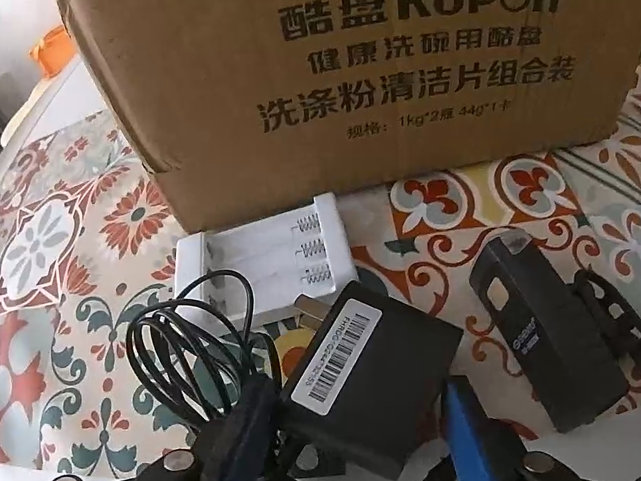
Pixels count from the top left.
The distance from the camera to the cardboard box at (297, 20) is 4 in.
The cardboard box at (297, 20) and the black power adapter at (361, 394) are 5 in apart.
